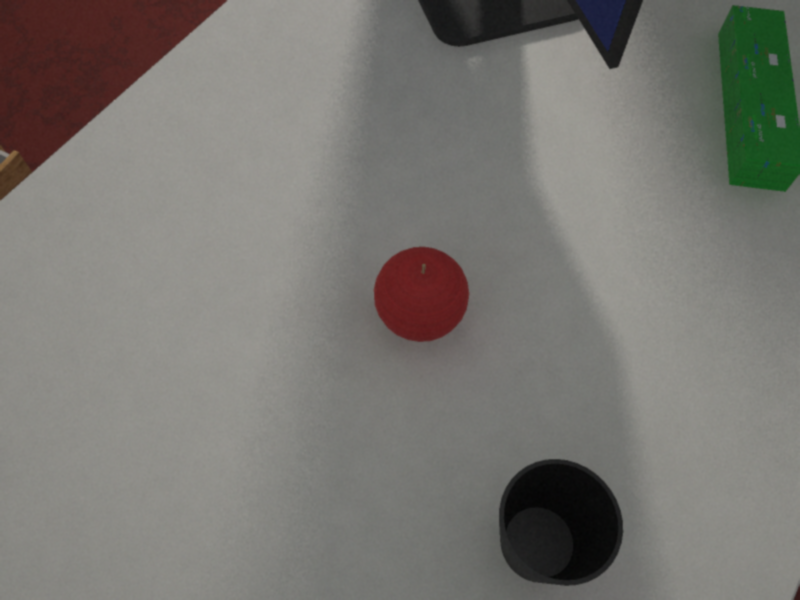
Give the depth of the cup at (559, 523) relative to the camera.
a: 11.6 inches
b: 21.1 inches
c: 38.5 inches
b
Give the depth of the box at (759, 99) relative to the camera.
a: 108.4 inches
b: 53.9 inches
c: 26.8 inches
c
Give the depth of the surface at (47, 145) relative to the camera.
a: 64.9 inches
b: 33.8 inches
a
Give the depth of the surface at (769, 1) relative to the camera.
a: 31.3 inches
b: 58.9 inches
a
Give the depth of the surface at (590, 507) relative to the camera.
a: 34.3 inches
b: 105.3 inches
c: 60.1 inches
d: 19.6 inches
d
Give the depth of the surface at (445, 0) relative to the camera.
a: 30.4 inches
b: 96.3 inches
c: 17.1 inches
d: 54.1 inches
a
